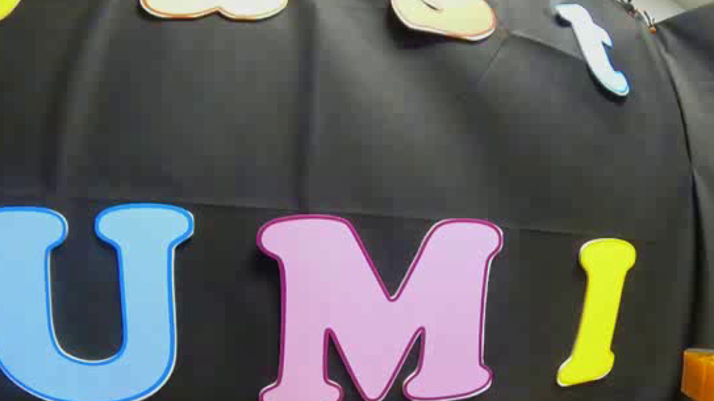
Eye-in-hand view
Which of these two is further from the camera: pixel [660, 389], pixel [100, 140]? Answer: pixel [660, 389]
Is pixel [126, 124] farther from the camera than pixel [539, 161], or is it the other way around? Answer: pixel [539, 161]
Distance of pixel [562, 354] from the lens? In millimetres, please. Answer: 434
camera to pixel [76, 3] distance pls
In millimetres, please. Answer: 352
At what distance from the camera does pixel [439, 5] appear? In millimetres, please. Answer: 445
Estimate, in the real 3D scene, the distance from pixel [100, 140] to pixel [660, 389]. In millimetres, please. Answer: 839
